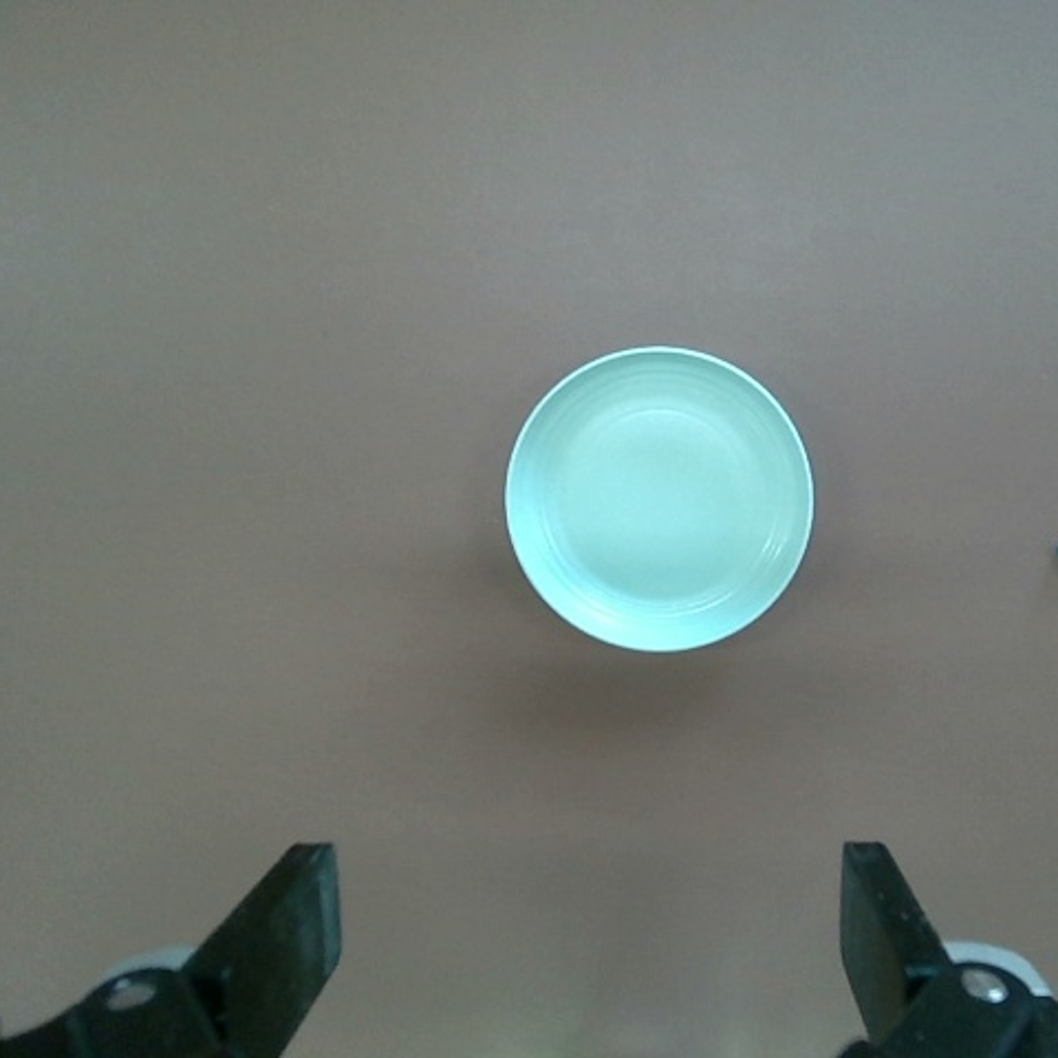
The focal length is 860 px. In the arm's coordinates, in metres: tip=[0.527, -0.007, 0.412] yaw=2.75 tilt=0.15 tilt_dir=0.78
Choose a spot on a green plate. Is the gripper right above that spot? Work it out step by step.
Green plate: at (657, 501)
Spot straight below the gripper: (666, 491)
Offset right in the image: about -0.006 m
Offset up in the image: about -0.007 m
Image right, in the arm's axes = (cos(yaw), sin(yaw)) = (cos(2.75), sin(2.75)) = (-0.924, 0.382)
Image up, in the arm's axes = (-sin(yaw), cos(yaw)) = (-0.382, -0.924)
Move = offset right * image right + offset up * image up = -0.006 * (-0.924, 0.382) + (-0.007) * (-0.382, -0.924) = (0.008, 0.004) m
Goal = tip + move = (0.527, -0.007) + (0.008, 0.004) = (0.535, -0.003) m
Distance to move = sqrt(0.008^2 + 0.004^2) = 0.009 m
Lined up (within 0.02 m)? 0.009 < 0.02, so yes
